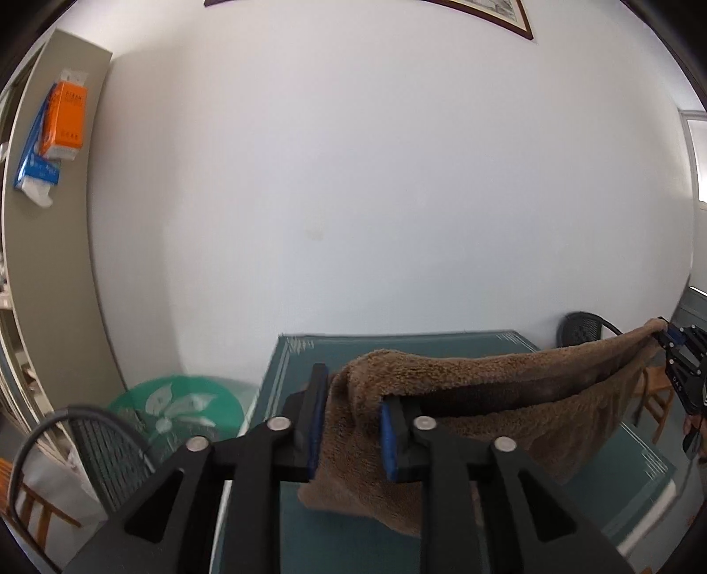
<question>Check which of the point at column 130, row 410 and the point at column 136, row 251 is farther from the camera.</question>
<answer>the point at column 136, row 251</answer>
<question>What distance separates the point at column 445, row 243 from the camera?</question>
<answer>0.716 m</answer>
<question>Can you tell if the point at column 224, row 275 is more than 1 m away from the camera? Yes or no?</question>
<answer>no</answer>
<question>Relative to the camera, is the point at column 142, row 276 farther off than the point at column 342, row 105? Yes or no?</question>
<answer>yes</answer>
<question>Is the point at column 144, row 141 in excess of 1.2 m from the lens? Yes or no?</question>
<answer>no</answer>
